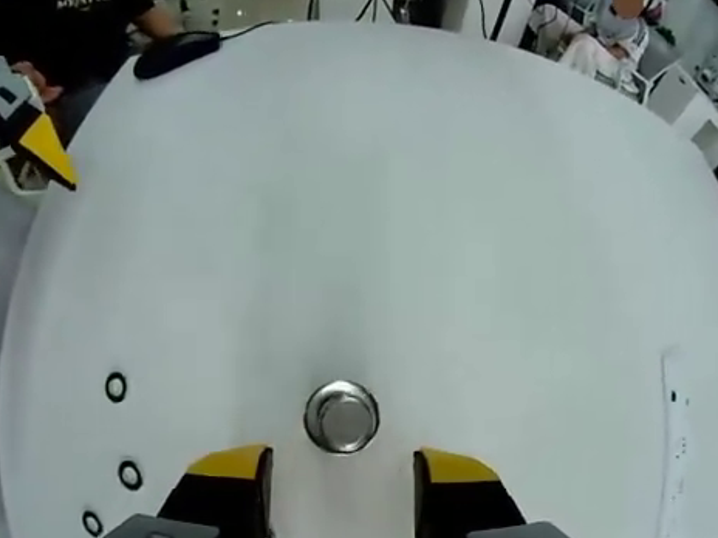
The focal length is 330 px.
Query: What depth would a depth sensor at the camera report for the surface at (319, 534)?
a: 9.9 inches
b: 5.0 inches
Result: b: 5.0 inches
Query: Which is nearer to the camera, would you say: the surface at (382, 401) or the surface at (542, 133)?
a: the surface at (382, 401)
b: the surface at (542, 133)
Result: a: the surface at (382, 401)
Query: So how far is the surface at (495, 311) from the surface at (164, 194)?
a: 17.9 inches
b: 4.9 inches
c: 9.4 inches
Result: c: 9.4 inches
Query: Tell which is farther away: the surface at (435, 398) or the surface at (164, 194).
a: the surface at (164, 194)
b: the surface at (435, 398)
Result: a: the surface at (164, 194)
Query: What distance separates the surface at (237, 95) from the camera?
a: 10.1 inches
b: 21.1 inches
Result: a: 10.1 inches
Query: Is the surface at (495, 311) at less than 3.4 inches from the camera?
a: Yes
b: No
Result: b: No
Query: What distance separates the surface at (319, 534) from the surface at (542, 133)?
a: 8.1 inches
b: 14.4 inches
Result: b: 14.4 inches
